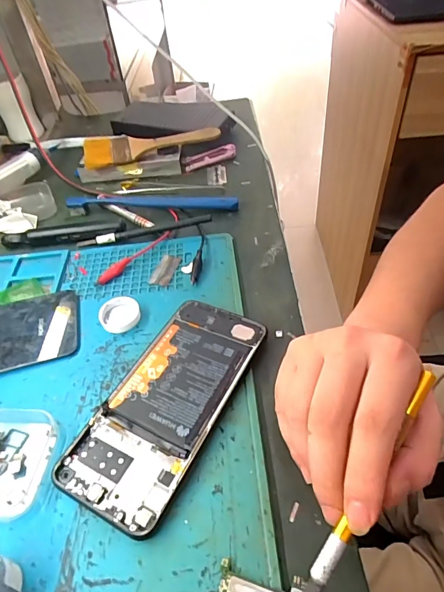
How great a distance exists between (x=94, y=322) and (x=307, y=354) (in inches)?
7.07

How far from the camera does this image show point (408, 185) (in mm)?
1381

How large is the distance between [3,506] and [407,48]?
80.5 cm

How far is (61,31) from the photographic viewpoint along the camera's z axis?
1.12m

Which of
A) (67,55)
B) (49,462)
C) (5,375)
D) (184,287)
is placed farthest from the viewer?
(67,55)

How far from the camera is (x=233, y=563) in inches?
7.90

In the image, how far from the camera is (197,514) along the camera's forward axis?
218mm

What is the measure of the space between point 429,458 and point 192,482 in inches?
5.02

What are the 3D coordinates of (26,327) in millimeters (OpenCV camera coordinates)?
(-157, 25, 321)

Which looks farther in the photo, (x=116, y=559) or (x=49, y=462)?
(x=49, y=462)

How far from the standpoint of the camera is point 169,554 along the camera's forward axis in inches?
8.14

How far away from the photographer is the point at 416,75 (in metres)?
0.67

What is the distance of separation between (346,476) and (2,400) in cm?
23.1

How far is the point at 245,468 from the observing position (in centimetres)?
23.3

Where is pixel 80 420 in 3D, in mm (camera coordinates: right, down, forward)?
(-94, 82, 264)

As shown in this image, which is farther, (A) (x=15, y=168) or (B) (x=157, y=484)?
(A) (x=15, y=168)

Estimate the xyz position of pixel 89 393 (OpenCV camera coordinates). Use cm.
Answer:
(-9.2, 6.8, 27.8)

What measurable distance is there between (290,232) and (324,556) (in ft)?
4.71

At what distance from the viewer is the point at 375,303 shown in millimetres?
310

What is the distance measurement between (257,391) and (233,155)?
1.073ft

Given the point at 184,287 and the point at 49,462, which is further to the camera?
the point at 184,287

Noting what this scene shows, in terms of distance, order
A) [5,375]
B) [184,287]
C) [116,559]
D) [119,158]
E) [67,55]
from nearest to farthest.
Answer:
[116,559] < [5,375] < [184,287] < [119,158] < [67,55]

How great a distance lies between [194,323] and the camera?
0.30 meters
